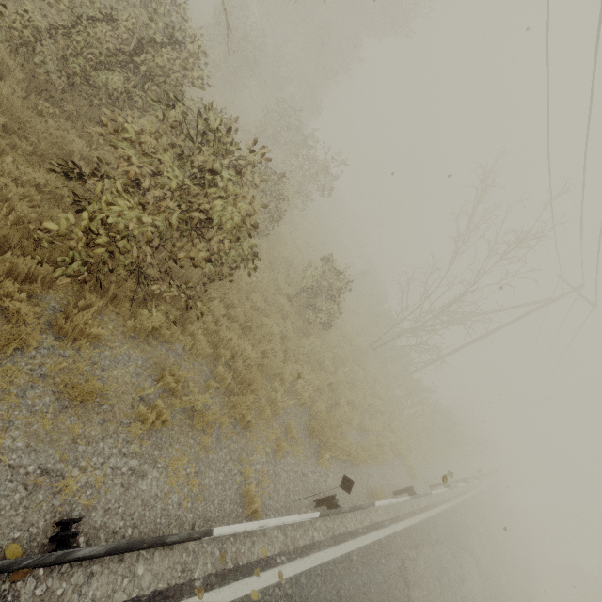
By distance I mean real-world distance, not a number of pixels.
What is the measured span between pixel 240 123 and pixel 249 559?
761 inches

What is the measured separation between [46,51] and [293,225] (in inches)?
469

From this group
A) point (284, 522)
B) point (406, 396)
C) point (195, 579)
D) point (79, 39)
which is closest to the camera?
point (195, 579)

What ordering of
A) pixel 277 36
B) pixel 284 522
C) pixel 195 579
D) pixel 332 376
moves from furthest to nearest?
pixel 277 36 → pixel 332 376 → pixel 284 522 → pixel 195 579

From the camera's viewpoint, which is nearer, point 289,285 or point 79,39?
point 79,39

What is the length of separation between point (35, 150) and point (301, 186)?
12.5 meters

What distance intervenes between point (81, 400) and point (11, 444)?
0.75m

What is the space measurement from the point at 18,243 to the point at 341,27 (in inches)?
1274

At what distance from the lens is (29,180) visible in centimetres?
505

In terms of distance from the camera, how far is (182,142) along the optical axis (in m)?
4.73

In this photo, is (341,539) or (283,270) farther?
(283,270)

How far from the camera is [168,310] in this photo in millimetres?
5836

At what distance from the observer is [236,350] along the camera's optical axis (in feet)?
22.4

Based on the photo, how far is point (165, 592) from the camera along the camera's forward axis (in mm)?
3508

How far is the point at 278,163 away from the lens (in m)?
19.9

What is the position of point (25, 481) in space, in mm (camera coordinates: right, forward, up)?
(-2815, 3080, -1843)

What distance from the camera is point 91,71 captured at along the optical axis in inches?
224

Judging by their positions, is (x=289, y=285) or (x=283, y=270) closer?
(x=289, y=285)

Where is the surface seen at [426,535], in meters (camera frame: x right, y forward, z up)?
(4.30, 10.31, -8.04)

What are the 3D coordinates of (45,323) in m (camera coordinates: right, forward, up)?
(-3.39, 4.00, -0.29)

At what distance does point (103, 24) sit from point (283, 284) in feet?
24.3

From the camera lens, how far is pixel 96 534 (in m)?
3.31

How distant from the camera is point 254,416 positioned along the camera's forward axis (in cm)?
645
